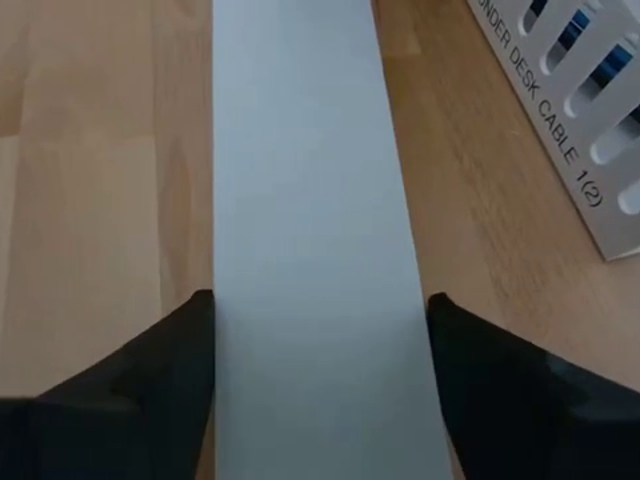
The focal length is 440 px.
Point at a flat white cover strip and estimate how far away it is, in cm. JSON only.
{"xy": [308, 200], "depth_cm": 11.4}
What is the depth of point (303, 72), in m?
0.128
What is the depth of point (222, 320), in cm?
10.4
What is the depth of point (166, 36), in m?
0.149
